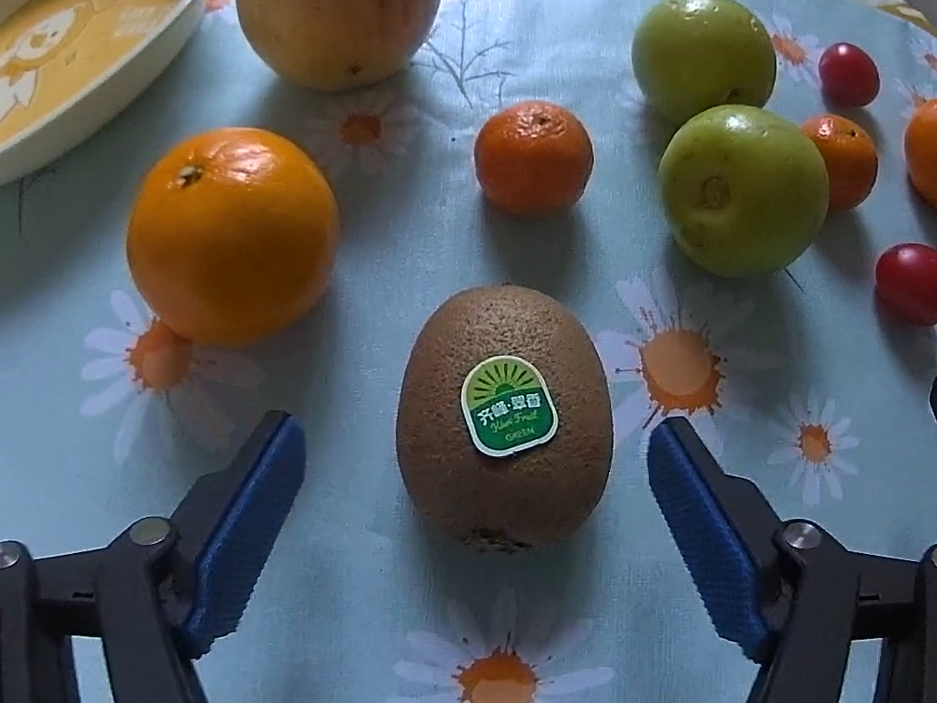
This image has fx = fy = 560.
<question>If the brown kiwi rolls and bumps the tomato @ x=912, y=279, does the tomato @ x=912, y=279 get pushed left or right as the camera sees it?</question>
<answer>right</answer>
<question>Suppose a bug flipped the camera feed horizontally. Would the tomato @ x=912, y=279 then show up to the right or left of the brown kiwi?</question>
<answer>left</answer>
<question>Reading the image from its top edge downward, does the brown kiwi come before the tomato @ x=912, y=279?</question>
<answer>no</answer>
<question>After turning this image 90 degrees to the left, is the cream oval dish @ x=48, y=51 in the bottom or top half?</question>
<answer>bottom</answer>
